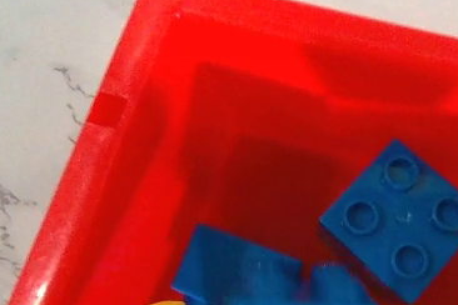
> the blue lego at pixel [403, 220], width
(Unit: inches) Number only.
1.2
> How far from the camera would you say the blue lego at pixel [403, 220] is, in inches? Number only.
5.0
